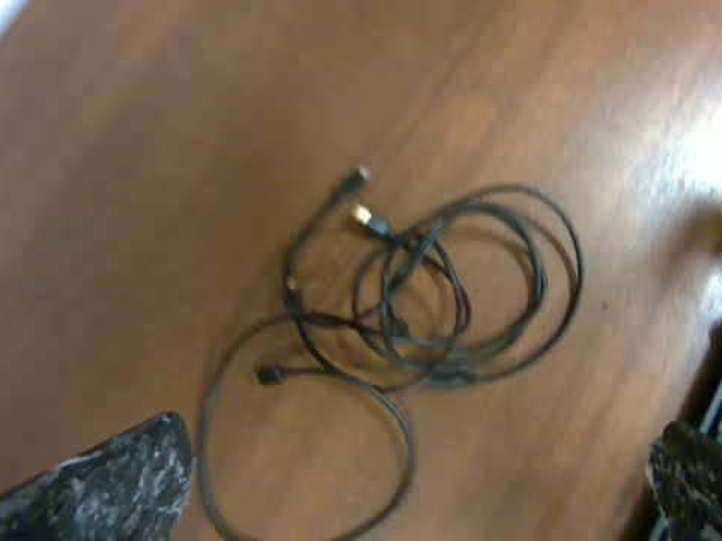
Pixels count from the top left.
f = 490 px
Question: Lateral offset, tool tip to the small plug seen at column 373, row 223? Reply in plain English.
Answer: My estimate is 5.2 centimeters left.

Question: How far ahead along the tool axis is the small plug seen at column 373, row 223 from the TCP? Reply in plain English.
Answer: Looks like 33.7 centimeters.

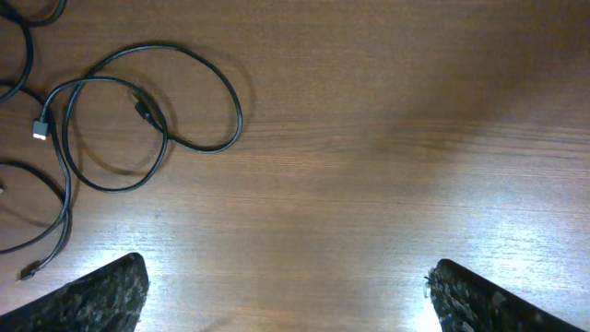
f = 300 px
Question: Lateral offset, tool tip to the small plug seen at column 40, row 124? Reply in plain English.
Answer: My estimate is 30.9 centimeters left.

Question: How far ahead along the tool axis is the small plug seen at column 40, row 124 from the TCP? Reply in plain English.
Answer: Looks like 27.2 centimeters.

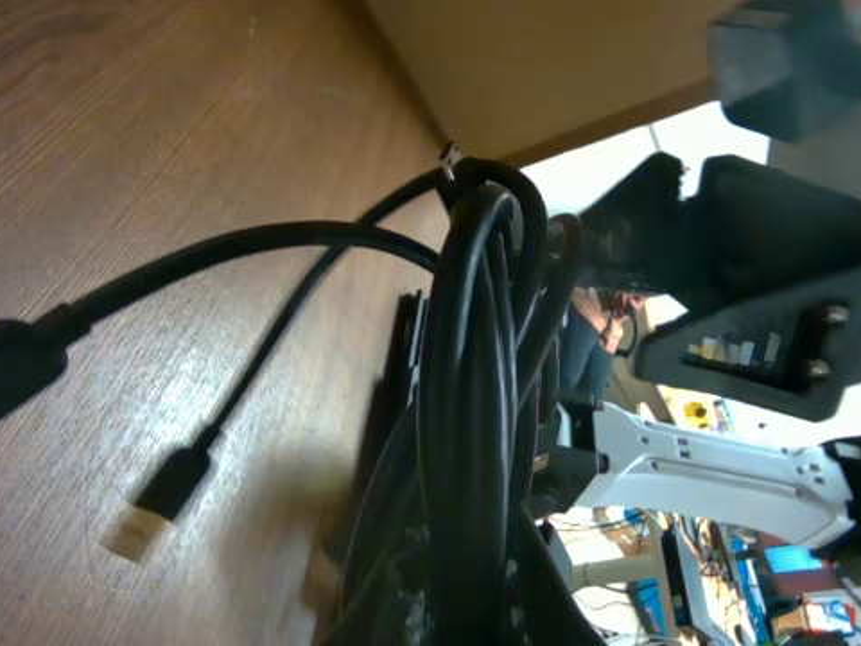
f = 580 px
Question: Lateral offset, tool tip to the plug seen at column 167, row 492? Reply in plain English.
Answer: My estimate is 16.1 centimeters left.

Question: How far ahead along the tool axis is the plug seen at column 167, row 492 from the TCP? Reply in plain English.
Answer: Looks like 16.1 centimeters.

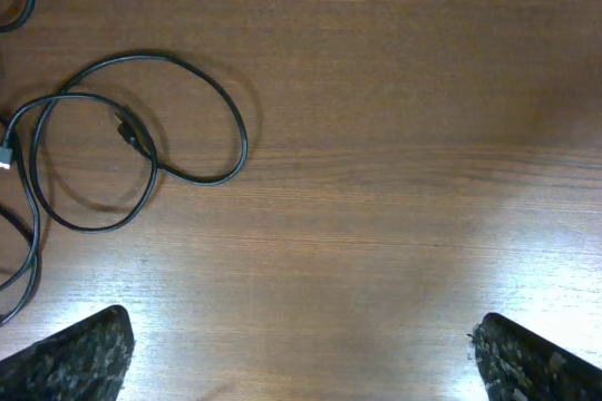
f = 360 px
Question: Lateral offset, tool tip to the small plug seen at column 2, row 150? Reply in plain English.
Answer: My estimate is 30.9 centimeters left.

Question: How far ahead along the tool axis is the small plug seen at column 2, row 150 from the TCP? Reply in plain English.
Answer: Looks like 27.3 centimeters.

